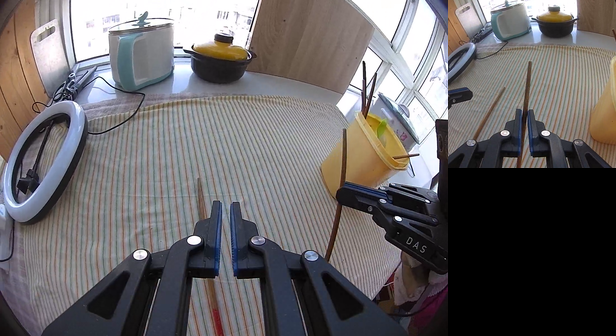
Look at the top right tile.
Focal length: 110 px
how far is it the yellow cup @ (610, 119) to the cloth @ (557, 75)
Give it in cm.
Roughly 19.9 cm in a straight line.
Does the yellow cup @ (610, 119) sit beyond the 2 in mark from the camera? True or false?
True.
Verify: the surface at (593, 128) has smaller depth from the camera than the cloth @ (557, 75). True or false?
True.
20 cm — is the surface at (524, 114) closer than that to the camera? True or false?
True.
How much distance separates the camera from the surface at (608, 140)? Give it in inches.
The surface at (608, 140) sits about 5.4 in away.
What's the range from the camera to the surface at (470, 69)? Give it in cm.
I'd estimate 37.0 cm.
